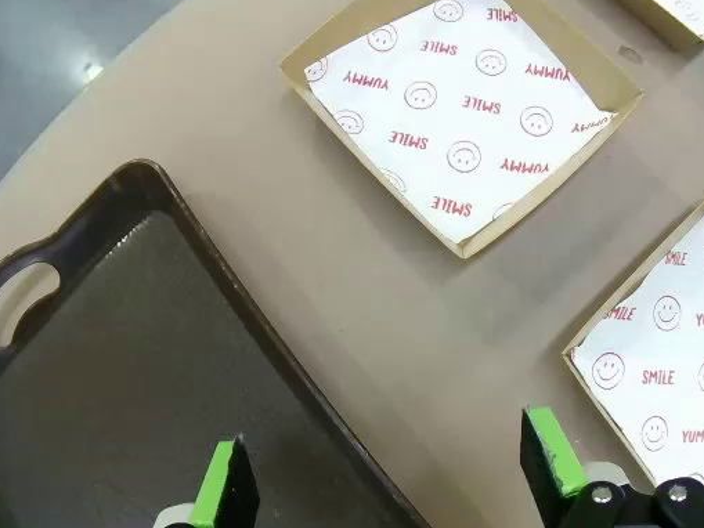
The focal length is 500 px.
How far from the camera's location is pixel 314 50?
0.273 meters

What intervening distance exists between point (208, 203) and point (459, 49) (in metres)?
0.169

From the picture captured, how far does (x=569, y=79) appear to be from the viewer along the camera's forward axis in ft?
0.828

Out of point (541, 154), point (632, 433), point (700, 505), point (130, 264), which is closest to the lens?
point (700, 505)

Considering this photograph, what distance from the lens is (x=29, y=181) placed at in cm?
31.0

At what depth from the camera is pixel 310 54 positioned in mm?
274

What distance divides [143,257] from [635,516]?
0.270 meters

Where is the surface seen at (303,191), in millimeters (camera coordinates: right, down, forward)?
(-26, -39, 268)

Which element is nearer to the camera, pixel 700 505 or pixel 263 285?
pixel 700 505

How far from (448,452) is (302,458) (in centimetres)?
7.3

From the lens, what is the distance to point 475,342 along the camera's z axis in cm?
23.9

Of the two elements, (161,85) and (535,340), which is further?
(161,85)

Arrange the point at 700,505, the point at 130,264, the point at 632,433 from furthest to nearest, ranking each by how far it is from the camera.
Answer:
the point at 130,264 → the point at 632,433 → the point at 700,505

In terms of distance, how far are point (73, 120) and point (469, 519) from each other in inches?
14.02

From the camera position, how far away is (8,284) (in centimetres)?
29.3

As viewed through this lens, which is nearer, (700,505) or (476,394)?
(700,505)

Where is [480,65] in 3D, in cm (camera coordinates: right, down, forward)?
(7.2, -11.2, 26.2)

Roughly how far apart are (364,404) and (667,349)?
160 millimetres

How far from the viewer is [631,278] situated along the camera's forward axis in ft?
0.720

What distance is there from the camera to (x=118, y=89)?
0.308 metres

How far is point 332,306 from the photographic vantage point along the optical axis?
0.255 meters

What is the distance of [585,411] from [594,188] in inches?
4.53

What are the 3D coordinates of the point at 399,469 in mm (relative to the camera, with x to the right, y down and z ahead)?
(23, 102, 235)
